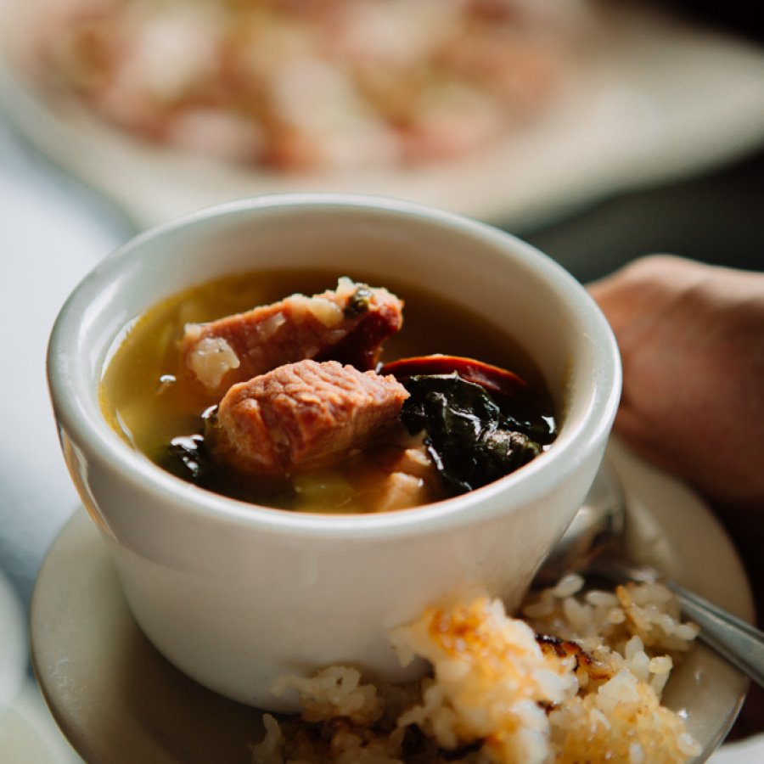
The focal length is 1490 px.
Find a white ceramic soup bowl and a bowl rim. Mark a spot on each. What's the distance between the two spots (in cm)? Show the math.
White ceramic soup bowl: at (299, 559), depth ≈ 24.5 cm
Bowl rim: at (314, 523), depth ≈ 24.4 cm
Offset across the image ≈ 0.7 cm
Depth offset = 24.5 - 24.4 = 0.1 cm
Straight-line distance = √(offset across the image² + depth offset²) = √(0.7² + 0.1²) = 0.7 cm
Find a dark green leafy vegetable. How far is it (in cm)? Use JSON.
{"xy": [469, 431], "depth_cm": 27.8}
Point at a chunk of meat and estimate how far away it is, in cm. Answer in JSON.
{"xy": [293, 334], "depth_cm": 29.0}
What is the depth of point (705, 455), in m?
0.340
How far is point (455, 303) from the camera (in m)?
0.318
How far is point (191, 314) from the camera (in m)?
0.308
